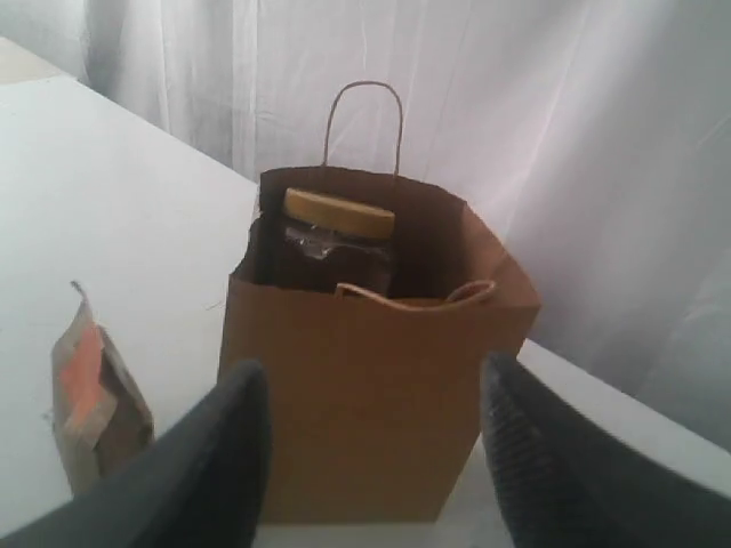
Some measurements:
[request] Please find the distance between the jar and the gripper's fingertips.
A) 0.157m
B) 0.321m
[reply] B)
